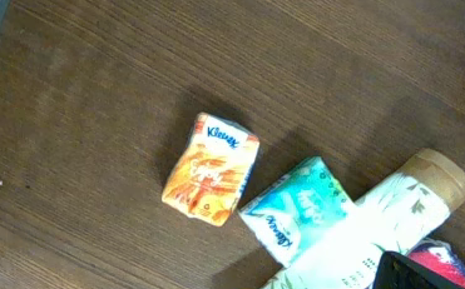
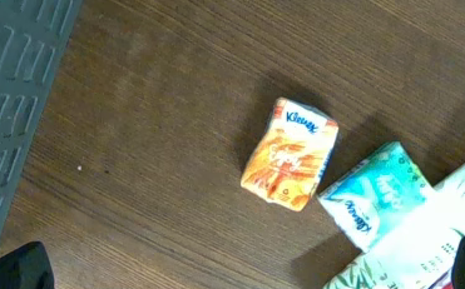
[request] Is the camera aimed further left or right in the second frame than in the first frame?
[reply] Left
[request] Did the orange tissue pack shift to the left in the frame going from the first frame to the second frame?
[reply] No
